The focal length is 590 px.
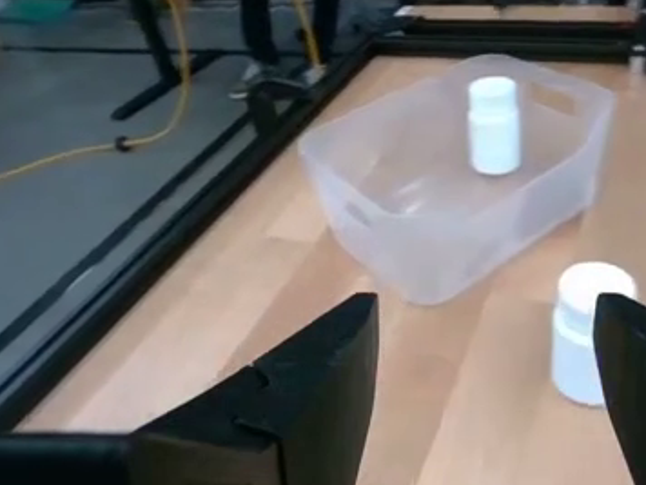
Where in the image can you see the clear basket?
(380, 206)

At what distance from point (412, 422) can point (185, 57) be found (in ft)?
11.044

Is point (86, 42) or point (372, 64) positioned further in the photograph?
point (86, 42)

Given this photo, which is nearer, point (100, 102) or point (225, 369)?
point (225, 369)

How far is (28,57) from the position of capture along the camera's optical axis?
13.393 feet

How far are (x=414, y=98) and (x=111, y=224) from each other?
1.984 metres

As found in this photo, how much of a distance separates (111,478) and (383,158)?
1.427ft

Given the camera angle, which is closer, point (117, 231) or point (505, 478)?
point (505, 478)

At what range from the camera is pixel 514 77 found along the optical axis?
0.448 meters

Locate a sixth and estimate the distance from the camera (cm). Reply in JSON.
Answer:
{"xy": [494, 122], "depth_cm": 43.5}

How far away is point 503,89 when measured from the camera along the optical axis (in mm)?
427

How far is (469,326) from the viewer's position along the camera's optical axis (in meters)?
0.358

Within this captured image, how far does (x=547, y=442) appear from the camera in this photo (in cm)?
28.7

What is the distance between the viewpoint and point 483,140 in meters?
0.449

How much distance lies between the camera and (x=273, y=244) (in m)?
0.468

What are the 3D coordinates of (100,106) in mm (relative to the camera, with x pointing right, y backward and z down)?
(-1108, -3166, -695)

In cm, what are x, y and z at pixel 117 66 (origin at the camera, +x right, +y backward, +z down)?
(-117.6, -360.2, -102.8)

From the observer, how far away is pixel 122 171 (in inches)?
100.73

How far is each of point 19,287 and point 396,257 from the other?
1993 mm
